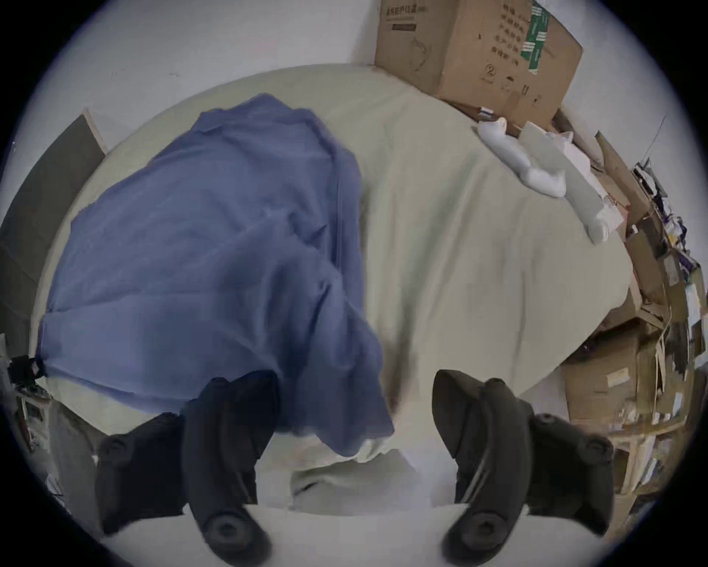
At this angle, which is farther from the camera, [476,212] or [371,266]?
[476,212]

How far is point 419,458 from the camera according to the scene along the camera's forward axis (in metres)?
0.108

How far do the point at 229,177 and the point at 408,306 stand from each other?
0.276 m

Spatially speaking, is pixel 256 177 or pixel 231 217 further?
pixel 256 177

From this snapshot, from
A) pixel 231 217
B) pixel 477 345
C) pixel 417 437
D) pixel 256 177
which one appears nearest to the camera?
pixel 417 437

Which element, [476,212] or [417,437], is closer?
[417,437]

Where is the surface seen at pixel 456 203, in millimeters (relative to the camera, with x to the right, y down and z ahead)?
(105, -81, 187)

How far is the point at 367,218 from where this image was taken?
171mm

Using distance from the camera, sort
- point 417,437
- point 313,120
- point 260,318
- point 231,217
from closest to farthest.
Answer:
point 417,437 → point 260,318 → point 231,217 → point 313,120

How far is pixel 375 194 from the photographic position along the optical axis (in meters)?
0.184

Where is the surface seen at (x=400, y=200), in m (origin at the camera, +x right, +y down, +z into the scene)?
(0.044, -0.078, 0.183)

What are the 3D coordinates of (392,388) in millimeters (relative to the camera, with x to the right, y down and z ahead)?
(24, 65, 120)

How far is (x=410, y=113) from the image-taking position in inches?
11.35

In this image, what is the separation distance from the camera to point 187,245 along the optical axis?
188 mm

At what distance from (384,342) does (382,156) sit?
0.667ft

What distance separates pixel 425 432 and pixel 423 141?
329mm

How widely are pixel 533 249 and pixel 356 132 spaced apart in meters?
0.266

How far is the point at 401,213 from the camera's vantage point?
17.6 centimetres

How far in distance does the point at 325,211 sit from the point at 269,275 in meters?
0.096

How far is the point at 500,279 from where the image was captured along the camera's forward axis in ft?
0.511

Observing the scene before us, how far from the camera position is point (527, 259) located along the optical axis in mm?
169

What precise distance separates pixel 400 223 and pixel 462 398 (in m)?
0.139

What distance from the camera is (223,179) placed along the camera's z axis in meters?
0.225
